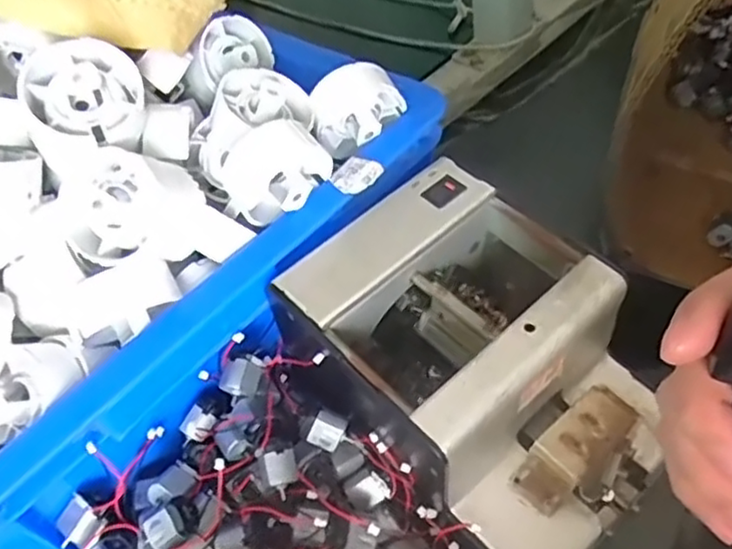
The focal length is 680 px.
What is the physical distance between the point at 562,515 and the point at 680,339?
14.9 centimetres

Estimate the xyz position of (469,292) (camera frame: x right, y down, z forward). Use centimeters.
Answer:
(6.1, 1.1, 39.9)

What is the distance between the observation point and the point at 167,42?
362 mm

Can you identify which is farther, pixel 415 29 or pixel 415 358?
pixel 415 29

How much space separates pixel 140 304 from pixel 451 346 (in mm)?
154

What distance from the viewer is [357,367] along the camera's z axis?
0.305 metres

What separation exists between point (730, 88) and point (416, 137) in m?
0.323

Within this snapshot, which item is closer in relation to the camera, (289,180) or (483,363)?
(483,363)

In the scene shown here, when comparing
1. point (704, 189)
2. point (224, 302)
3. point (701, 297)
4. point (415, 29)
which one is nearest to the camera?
point (701, 297)

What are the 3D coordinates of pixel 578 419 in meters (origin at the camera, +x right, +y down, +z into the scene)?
(0.099, 0.068, 0.317)

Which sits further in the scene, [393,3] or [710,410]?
[393,3]

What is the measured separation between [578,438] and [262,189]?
7.84 inches

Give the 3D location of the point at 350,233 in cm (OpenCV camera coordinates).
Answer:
(-0.8, -2.1, 34.5)

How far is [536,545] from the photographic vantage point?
0.312 metres

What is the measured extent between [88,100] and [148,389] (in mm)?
144

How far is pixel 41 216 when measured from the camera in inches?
13.21

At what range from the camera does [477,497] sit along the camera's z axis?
324mm

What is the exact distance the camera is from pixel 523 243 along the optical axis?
1.149ft

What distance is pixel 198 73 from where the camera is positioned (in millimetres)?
414

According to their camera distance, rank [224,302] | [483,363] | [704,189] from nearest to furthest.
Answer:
1. [483,363]
2. [224,302]
3. [704,189]

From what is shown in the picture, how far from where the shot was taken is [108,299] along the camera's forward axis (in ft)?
1.051

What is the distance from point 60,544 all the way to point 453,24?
0.553m

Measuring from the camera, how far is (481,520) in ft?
1.049
